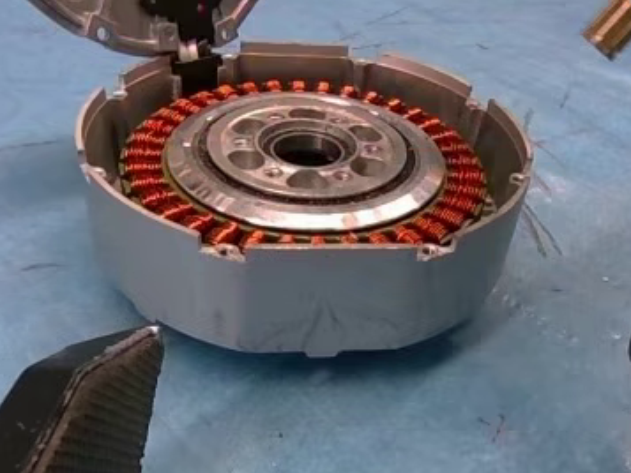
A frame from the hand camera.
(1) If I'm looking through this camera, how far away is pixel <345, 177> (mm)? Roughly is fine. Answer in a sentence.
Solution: The image puts pixel <345, 177> at a depth of 148 mm.
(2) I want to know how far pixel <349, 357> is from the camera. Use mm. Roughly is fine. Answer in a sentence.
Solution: Seen from the camera, pixel <349, 357> lies at a depth of 142 mm.
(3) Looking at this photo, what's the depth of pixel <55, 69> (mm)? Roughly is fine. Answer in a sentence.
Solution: Along the camera's viewing axis, pixel <55, 69> is 238 mm out.
